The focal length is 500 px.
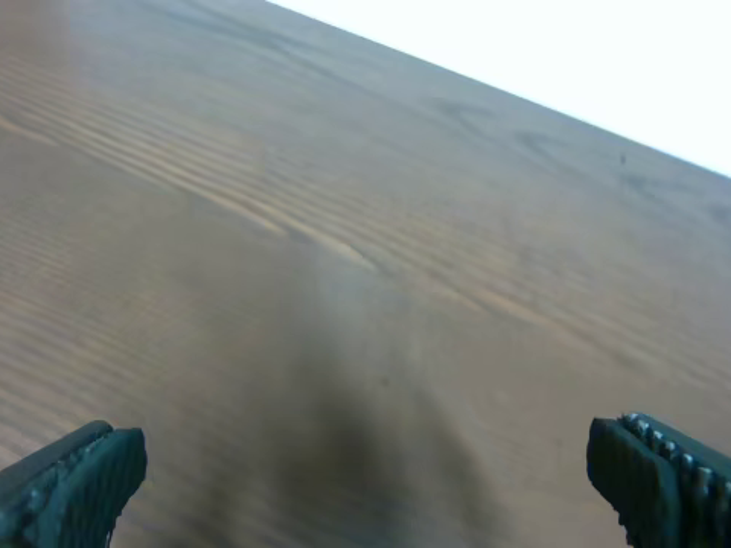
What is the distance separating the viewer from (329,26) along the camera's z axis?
1.821 ft

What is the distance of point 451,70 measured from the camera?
1.830ft

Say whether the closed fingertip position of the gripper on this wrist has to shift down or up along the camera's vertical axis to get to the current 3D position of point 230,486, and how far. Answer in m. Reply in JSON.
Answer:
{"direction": "down", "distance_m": 0.055}

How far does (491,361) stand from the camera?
0.29m

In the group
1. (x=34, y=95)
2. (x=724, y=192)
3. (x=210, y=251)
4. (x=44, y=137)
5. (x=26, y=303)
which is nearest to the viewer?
(x=26, y=303)

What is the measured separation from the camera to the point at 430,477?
231mm

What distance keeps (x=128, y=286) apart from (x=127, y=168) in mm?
102

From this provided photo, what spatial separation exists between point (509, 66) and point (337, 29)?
196mm

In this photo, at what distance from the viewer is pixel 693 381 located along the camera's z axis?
31.6cm

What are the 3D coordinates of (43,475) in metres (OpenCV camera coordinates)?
(-0.047, 0.029, 0.071)

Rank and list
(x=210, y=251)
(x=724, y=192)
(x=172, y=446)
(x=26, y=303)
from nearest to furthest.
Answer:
1. (x=172, y=446)
2. (x=26, y=303)
3. (x=210, y=251)
4. (x=724, y=192)

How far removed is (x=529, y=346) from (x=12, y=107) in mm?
376

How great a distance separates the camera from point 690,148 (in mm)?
551

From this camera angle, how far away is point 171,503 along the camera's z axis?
0.20m

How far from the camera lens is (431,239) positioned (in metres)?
0.35

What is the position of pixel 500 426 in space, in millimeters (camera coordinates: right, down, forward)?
(71, 80, 258)

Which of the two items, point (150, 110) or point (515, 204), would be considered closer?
point (150, 110)

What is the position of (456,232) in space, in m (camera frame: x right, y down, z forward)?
(0.066, -0.030, 0.360)

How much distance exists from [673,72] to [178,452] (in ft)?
1.87

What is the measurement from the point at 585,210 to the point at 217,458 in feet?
1.17

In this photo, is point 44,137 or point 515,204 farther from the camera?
point 515,204

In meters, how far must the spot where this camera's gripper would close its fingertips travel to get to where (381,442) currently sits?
0.15

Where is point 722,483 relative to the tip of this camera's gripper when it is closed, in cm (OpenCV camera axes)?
(5.0, -0.5, -2.7)

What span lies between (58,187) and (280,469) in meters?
0.21

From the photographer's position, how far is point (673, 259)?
407mm

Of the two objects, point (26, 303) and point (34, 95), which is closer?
point (26, 303)

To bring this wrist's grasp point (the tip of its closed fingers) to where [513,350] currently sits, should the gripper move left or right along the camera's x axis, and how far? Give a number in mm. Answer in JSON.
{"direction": "right", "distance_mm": 90}
